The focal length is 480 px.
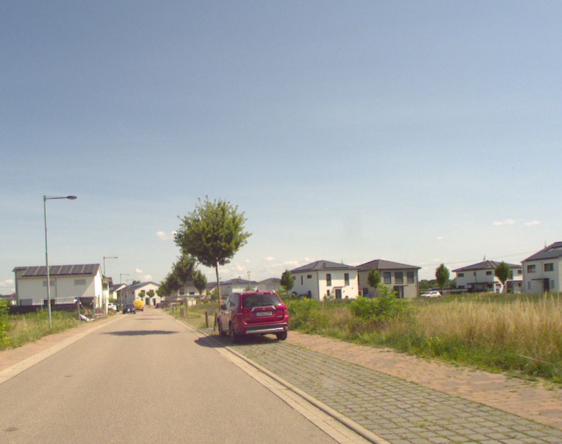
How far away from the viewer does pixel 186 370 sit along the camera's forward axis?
9613mm

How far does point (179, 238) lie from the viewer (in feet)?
71.3

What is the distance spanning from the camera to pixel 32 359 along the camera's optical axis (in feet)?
36.3

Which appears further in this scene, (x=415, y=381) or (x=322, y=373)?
(x=322, y=373)

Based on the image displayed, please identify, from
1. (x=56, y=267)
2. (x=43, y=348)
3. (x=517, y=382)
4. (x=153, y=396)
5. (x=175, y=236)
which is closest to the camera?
(x=153, y=396)

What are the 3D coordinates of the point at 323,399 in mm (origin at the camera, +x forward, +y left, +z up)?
(7007, -577, -2531)

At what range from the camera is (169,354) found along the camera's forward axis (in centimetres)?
1238

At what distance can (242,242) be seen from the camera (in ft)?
72.9

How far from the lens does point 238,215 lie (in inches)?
867

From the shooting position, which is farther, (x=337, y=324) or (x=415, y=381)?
(x=337, y=324)

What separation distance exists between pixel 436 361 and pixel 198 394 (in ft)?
16.8

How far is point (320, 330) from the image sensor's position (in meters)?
17.3

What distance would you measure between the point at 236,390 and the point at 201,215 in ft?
47.7

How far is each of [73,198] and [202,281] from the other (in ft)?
162

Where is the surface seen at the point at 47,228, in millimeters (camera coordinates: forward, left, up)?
(21104, 11096, -107)

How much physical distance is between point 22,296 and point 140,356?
193 ft

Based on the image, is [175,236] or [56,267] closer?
[175,236]

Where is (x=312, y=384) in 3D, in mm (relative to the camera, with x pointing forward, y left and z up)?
(8156, -484, -2690)

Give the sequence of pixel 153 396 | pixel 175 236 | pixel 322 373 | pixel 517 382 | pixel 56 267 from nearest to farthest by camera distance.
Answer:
pixel 153 396
pixel 517 382
pixel 322 373
pixel 175 236
pixel 56 267

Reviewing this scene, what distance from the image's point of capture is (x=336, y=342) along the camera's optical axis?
14.3 m

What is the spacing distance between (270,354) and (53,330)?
1246cm

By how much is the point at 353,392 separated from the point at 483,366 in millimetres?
2944

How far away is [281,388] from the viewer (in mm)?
7839
